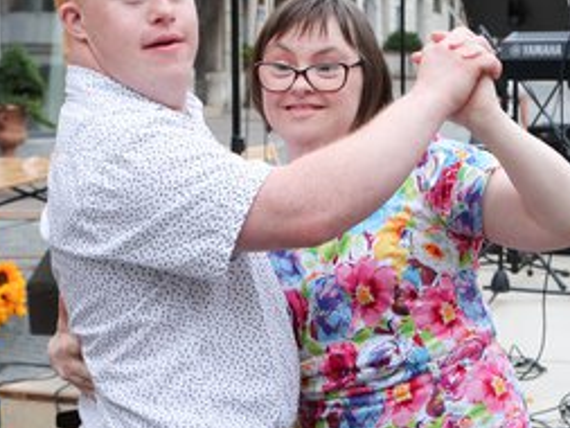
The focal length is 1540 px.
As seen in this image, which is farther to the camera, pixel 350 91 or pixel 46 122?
pixel 46 122

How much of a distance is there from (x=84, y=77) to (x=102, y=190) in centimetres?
17

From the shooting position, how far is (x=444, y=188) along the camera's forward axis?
6.74ft

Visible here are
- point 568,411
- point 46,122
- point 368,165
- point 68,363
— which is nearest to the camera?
point 368,165

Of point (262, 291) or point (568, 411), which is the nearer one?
point (262, 291)

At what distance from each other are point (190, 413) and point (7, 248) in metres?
9.09

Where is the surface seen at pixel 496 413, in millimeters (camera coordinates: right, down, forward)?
(284, 268, 2051)

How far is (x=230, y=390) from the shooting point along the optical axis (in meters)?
1.75

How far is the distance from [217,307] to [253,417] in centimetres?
13

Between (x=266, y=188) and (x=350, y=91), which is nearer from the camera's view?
(x=266, y=188)

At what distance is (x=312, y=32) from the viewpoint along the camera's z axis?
2097 millimetres

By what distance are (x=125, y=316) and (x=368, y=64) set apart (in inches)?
22.8

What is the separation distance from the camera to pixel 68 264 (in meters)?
1.80

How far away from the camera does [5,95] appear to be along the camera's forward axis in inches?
619

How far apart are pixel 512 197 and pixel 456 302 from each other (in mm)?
187

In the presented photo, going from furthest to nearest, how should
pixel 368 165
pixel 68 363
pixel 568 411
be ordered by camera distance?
pixel 568 411, pixel 68 363, pixel 368 165

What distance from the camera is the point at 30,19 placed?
1780 centimetres

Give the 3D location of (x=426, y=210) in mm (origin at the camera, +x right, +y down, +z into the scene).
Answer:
(191, -5, 2060)

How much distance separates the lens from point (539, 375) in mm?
5108

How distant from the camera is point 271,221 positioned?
1632 millimetres

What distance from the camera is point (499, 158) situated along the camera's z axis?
192 cm

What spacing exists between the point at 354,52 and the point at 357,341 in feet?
1.29

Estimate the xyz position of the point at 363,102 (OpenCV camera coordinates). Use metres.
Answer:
(0.11, -0.16, 2.15)
